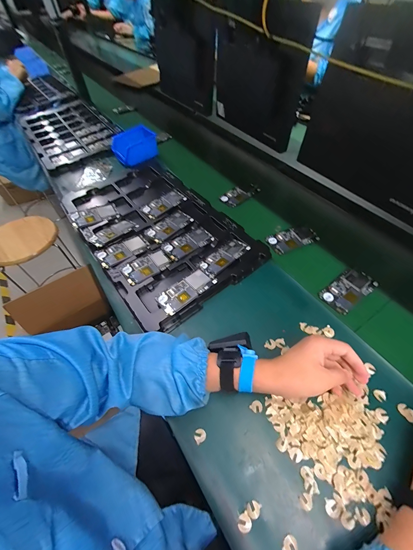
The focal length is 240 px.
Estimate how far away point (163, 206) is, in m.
0.672
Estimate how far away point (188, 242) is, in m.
0.586
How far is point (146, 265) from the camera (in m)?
0.548
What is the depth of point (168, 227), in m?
0.625
